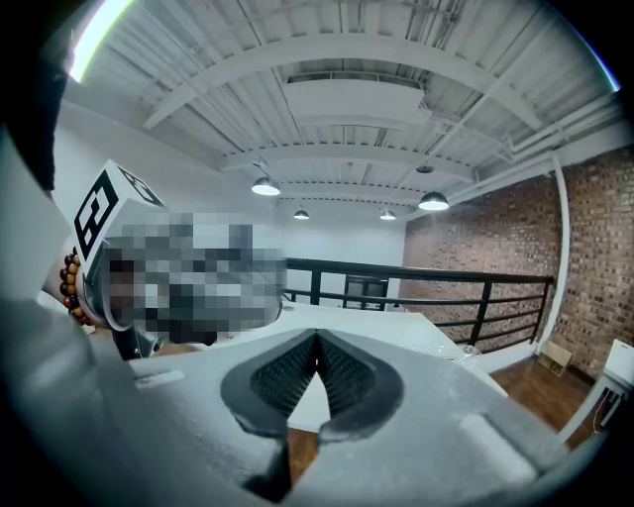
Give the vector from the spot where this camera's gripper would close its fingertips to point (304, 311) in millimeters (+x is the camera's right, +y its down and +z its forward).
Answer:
(-64, 226, 580)

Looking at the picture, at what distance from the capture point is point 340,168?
3.363 meters

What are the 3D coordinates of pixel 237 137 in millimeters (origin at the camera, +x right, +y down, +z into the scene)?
(-1554, -2204, 2190)

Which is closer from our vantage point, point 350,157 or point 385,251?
point 350,157

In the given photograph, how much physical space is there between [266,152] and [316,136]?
1083 millimetres

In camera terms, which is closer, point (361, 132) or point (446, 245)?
point (361, 132)

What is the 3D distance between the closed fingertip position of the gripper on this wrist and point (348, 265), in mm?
859

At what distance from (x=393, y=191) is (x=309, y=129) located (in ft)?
10.389

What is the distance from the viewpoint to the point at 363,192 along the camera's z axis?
14.109 feet

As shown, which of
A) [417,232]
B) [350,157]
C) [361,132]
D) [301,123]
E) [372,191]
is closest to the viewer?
[301,123]

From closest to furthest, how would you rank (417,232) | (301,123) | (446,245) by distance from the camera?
(301,123) → (446,245) → (417,232)

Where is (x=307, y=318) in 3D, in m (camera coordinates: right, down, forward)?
(-0.052, 0.286, 0.625)

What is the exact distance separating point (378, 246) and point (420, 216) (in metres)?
1.965

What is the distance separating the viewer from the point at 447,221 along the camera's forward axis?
330.3cm

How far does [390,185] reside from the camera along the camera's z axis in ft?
13.048

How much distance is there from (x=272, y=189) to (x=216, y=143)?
67.17 inches

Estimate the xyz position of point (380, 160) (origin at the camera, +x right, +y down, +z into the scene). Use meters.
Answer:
(1.125, -1.696, 2.365)

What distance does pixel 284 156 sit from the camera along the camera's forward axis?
2584 millimetres

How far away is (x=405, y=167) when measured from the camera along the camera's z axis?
2.852 m

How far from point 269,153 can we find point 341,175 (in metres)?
1.969

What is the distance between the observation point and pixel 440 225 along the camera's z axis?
11.922 feet

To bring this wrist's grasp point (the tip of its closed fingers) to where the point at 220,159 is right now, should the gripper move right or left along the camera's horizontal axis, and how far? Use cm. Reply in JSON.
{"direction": "left", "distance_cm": 232.9}

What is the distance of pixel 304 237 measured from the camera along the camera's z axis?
19.887 feet

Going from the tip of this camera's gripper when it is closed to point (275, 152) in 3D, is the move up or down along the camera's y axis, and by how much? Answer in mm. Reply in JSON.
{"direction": "up", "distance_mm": 2066}

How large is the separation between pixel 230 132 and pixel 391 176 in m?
3.773

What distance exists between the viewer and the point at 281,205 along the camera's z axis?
605.9 cm
